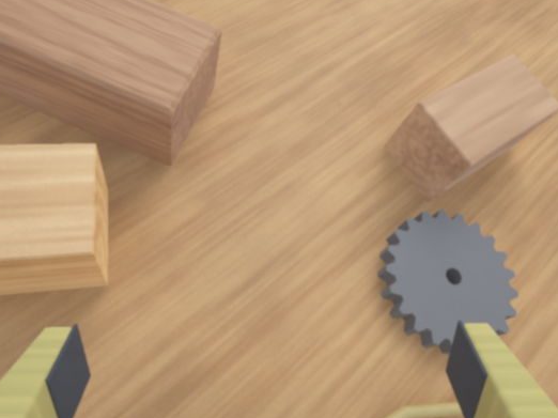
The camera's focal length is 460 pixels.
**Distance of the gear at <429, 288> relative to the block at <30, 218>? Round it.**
5 inches

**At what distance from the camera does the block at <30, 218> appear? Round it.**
5 inches

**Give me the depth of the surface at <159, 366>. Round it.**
6 inches

